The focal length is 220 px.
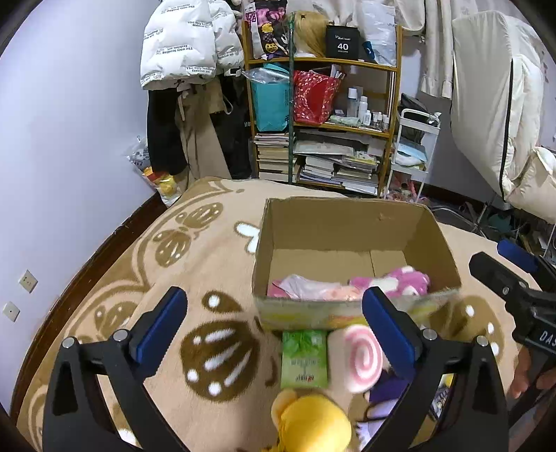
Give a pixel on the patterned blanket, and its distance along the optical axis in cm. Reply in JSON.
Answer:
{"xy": [113, 279], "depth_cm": 33.6}

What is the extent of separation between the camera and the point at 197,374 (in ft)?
0.711

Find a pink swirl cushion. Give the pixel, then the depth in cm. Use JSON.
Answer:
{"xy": [362, 359], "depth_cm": 18.6}

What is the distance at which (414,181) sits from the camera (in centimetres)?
117.1

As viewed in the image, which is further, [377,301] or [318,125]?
[318,125]

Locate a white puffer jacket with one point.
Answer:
(186, 40)

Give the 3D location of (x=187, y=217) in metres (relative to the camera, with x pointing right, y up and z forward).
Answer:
(-0.207, 0.019, 0.468)

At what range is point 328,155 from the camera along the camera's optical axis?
1.036 m

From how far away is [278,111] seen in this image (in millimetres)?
883

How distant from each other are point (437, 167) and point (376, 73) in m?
0.678

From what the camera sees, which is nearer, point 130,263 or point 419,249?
point 419,249

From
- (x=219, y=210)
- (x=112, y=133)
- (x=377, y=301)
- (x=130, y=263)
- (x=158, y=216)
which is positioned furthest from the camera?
(x=158, y=216)

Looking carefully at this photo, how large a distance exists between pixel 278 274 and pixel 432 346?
28.1 centimetres

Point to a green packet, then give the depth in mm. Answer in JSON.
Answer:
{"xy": [304, 359], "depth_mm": 213}

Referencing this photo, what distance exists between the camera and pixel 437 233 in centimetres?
24.3

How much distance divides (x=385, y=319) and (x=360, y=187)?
108.7cm

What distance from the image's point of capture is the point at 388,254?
13.56 inches

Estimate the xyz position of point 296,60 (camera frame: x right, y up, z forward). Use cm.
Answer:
(8.3, 72.9, 75.1)

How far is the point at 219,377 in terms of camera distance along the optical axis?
22.0 centimetres

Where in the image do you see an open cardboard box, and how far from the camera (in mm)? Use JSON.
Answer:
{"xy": [351, 222], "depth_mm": 310}

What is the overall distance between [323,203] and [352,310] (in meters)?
0.147

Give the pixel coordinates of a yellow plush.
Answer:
[313, 424]

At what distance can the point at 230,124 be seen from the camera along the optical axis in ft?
3.494
